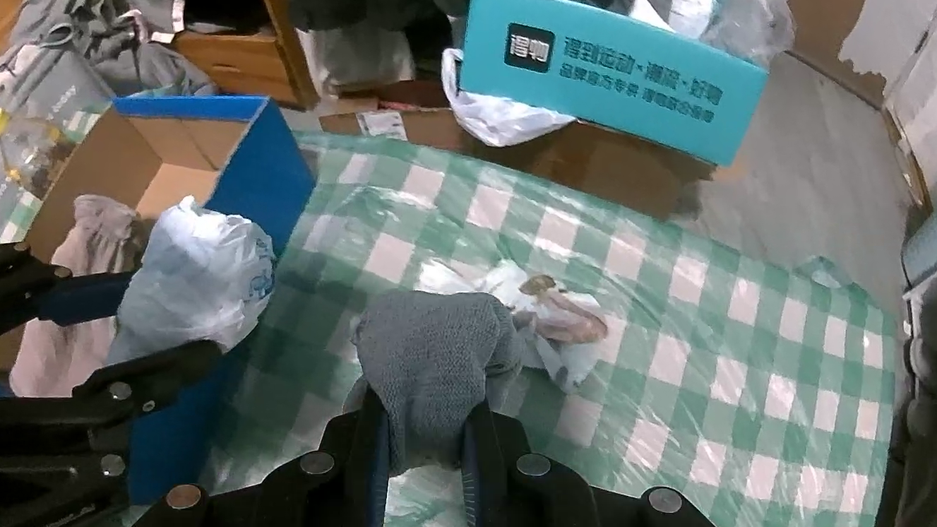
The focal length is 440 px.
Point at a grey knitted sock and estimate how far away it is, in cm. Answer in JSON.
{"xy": [433, 357], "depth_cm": 10.7}
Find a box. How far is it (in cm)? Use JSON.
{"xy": [590, 63], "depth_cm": 40.4}
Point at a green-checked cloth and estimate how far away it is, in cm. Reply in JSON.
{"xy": [739, 385], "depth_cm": 27.9}
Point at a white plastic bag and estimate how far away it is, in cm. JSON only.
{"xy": [205, 277], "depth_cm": 14.1}
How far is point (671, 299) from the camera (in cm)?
31.1
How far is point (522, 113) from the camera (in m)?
0.467
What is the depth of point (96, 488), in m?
0.075
